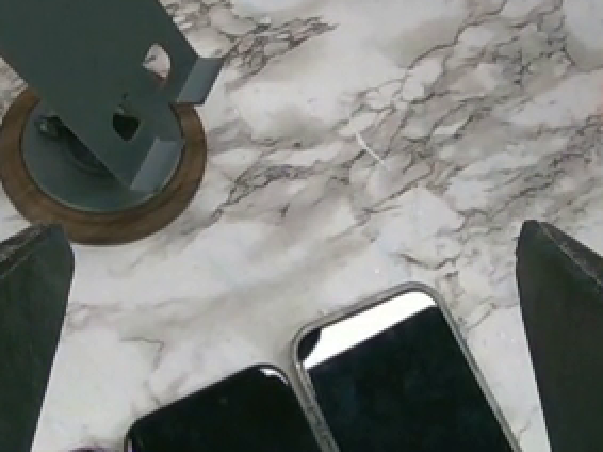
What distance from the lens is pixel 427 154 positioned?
0.423 m

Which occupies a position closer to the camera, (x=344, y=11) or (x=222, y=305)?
(x=222, y=305)

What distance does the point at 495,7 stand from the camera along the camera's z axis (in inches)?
18.59

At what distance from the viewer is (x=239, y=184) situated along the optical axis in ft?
1.301

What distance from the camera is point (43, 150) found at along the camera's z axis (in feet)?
1.226

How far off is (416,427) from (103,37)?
202 mm

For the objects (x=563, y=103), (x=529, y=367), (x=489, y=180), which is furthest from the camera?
(x=563, y=103)

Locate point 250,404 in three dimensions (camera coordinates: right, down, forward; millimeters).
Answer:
(-20, 71, 348)

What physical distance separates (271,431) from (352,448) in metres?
0.034

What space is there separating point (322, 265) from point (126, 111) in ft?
0.386

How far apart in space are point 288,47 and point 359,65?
3.8 cm

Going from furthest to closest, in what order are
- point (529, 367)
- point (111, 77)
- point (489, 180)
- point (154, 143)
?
point (489, 180) → point (529, 367) → point (154, 143) → point (111, 77)

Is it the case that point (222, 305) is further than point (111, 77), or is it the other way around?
point (222, 305)

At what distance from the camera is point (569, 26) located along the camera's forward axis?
0.478 meters

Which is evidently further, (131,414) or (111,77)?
(131,414)

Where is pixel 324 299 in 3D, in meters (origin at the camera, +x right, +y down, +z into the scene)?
(0.011, 0.032, 0.383)

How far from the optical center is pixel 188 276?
0.374m

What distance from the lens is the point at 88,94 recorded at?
30.4 centimetres

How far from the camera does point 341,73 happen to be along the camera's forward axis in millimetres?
433

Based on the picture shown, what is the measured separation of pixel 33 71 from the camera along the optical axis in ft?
0.919

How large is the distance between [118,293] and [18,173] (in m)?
0.070

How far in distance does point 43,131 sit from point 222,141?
8.3 centimetres

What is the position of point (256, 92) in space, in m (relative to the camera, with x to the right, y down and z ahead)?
(-0.023, -0.067, 0.418)
